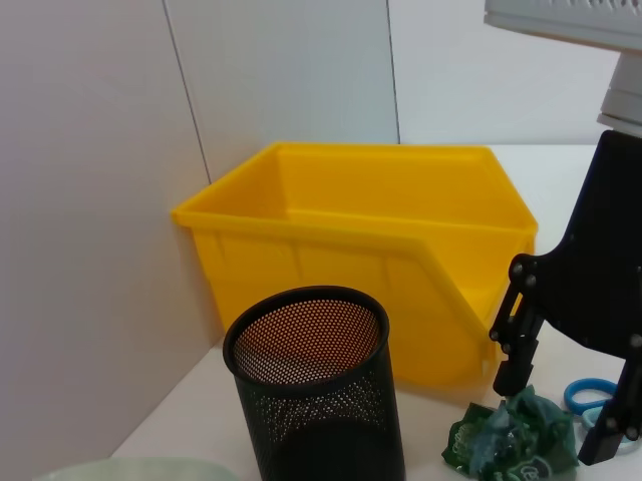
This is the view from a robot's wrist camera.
| point (x=61, y=326) distance to camera (centimeters) | 34.9 |
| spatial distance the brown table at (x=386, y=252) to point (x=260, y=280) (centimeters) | Not visible |
| yellow trash bin position in the image | (x=351, y=230) |
